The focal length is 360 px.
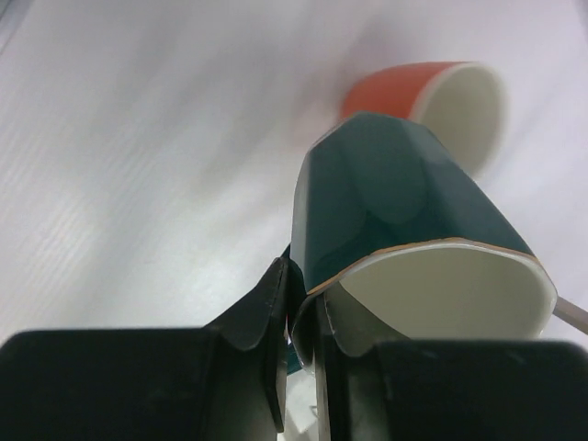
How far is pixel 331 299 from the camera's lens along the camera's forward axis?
0.323ft

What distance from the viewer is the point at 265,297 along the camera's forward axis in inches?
3.94

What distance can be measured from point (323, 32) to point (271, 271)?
207 millimetres

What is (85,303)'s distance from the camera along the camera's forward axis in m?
0.265

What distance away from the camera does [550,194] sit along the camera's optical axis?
45.6cm

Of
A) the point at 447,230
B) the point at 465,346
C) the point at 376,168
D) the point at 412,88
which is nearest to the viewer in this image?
the point at 465,346

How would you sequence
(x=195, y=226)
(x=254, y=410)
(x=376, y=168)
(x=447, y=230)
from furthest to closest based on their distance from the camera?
1. (x=195, y=226)
2. (x=376, y=168)
3. (x=447, y=230)
4. (x=254, y=410)

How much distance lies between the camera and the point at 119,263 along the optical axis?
264mm

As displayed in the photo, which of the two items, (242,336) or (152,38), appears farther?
(152,38)

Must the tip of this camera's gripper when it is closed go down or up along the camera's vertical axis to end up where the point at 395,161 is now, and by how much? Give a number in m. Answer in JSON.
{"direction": "up", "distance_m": 0.040}

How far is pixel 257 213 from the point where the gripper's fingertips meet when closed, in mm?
152

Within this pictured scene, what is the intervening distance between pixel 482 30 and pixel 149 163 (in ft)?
1.002

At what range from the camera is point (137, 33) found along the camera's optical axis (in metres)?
0.214

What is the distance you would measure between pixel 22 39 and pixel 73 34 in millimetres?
25

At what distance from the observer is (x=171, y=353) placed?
1.28 inches

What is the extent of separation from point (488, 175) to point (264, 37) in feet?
0.938

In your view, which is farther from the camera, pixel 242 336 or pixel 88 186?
pixel 88 186

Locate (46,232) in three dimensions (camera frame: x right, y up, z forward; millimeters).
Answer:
(-168, -8, 236)

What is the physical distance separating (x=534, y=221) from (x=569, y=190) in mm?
65

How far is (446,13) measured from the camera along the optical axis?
0.296m

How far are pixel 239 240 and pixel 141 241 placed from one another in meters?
0.075

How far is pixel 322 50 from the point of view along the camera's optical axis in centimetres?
26.4

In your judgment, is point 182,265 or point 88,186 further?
point 182,265

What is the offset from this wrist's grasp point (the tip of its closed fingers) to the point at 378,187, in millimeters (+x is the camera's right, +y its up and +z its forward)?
(25, 30, -33)

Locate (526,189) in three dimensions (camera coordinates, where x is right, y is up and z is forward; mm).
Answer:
(277, 38, 432)

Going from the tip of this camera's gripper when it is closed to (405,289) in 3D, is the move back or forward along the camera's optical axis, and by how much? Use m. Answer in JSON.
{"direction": "back", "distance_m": 0.023}

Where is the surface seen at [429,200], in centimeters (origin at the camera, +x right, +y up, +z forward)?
(3.9, 0.6, 10.8)
